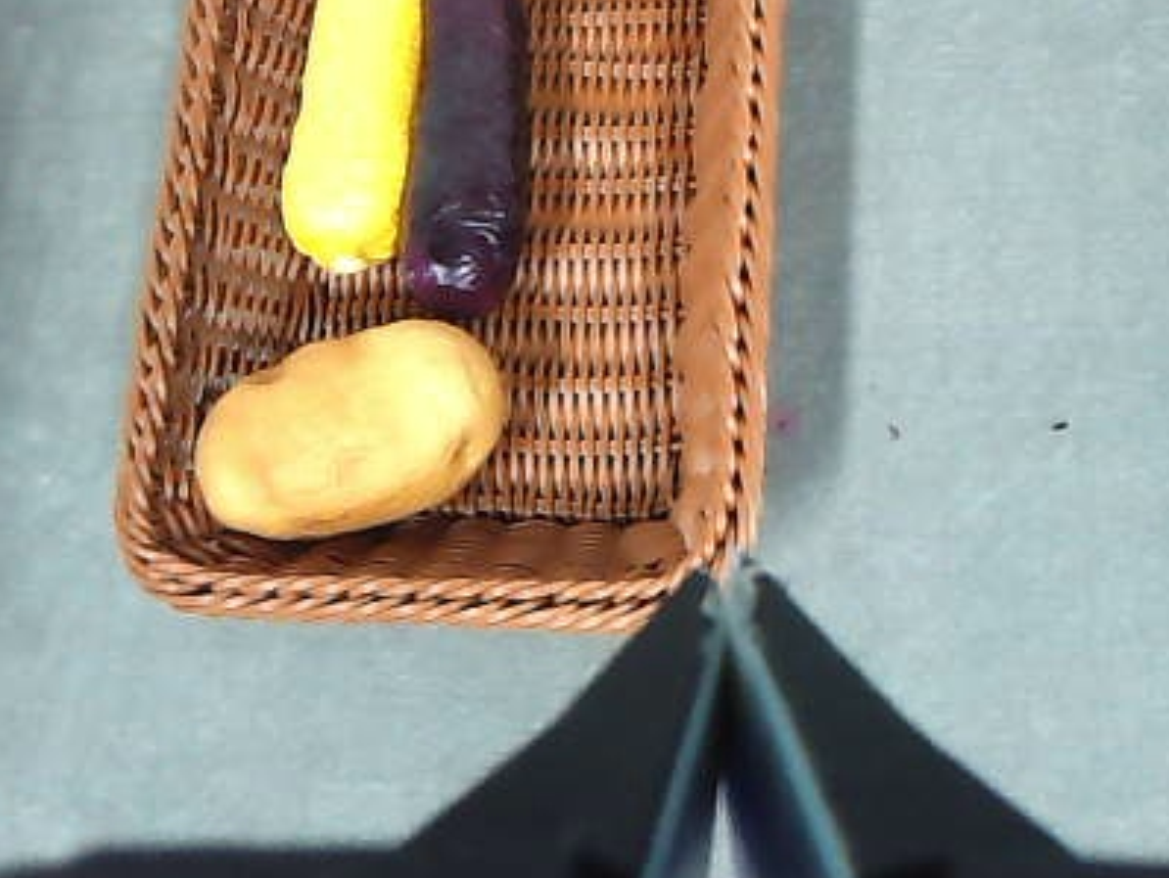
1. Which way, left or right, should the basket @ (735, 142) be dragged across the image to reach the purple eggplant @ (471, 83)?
left
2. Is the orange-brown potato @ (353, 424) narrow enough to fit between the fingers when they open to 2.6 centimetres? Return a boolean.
false
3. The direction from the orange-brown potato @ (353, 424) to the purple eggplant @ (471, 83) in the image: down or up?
up
